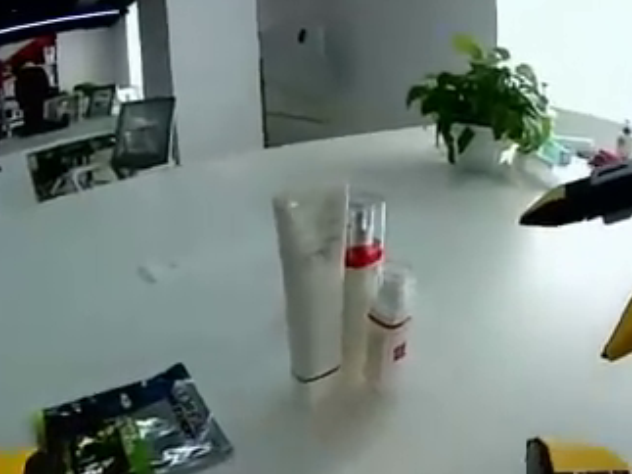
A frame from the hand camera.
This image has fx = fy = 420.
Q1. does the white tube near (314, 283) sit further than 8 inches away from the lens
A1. yes

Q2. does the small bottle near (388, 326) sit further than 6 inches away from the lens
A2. yes

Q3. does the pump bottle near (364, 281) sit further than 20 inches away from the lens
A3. no

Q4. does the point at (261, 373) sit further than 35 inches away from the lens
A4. no

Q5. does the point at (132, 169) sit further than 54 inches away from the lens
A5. yes

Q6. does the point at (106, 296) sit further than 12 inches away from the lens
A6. yes

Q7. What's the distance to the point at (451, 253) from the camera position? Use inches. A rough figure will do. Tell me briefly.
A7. 24 inches or so.

